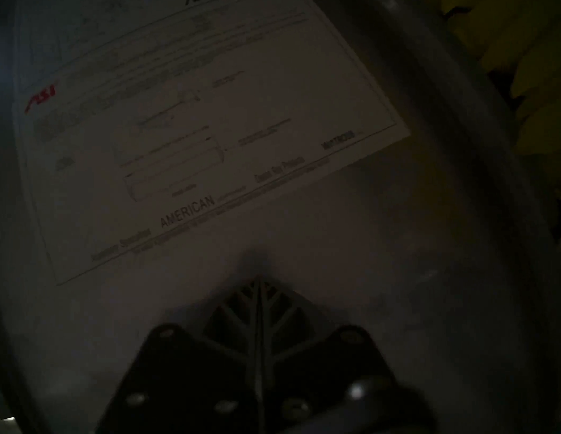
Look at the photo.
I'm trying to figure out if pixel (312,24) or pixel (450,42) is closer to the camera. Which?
pixel (450,42)
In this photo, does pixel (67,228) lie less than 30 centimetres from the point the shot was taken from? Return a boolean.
true
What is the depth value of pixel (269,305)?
9.7 centimetres
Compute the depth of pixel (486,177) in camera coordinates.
14.3 centimetres
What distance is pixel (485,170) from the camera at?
14.2 centimetres
